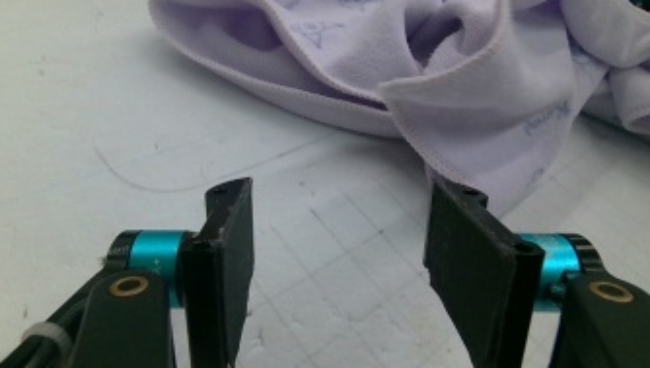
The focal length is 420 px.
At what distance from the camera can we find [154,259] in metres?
0.076

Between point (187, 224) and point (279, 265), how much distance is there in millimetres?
38

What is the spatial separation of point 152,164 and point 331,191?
3.08 inches

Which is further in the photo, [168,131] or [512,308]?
[168,131]

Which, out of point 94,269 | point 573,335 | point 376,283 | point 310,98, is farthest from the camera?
point 310,98

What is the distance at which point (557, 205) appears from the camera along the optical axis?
228 millimetres

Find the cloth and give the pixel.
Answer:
(431,67)

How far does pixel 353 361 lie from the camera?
5.58 inches

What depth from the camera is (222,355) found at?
0.074m

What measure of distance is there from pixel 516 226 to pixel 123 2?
0.254 meters

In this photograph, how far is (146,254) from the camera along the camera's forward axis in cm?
7.7

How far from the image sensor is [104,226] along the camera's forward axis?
0.487 ft

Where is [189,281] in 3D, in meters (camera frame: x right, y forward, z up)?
(-0.024, 0.072, -0.017)

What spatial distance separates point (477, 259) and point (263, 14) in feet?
0.594

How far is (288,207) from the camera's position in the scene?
0.586ft

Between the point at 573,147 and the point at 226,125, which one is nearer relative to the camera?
the point at 226,125

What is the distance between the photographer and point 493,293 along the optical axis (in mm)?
76

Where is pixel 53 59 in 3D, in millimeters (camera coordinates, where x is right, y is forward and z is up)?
(-134, 200, 61)
